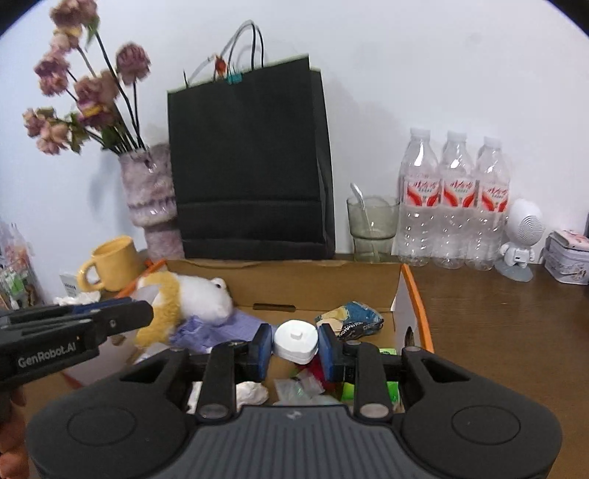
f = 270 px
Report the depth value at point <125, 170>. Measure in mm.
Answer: Around 416 mm
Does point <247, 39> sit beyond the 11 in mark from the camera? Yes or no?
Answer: Yes
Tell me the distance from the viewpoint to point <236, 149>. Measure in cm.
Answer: Around 36.9 cm
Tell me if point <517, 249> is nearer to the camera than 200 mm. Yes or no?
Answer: No
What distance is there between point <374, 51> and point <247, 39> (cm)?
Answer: Around 22.7 cm
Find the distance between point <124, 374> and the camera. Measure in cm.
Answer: Around 6.7 cm
